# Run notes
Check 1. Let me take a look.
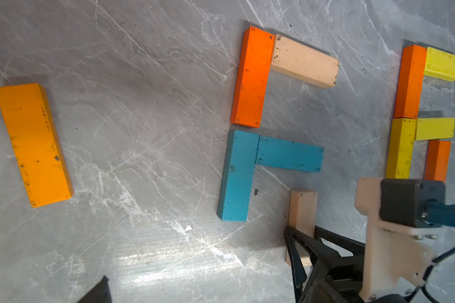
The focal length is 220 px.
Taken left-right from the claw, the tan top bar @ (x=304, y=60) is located 100 millimetres to the right.
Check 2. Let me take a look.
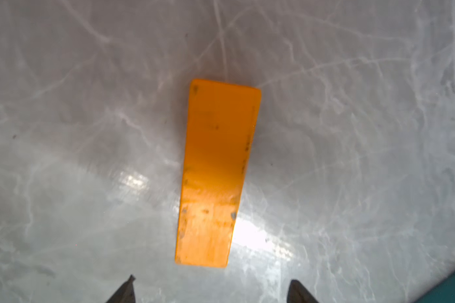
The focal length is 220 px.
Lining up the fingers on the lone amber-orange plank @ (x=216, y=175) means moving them 2 millimetres to the right and 41 millimetres up.
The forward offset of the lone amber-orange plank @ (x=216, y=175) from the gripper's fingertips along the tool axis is 24 millimetres.
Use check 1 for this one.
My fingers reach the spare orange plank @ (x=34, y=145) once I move 137 millimetres to the left, 26 millimetres up and 97 millimetres forward.
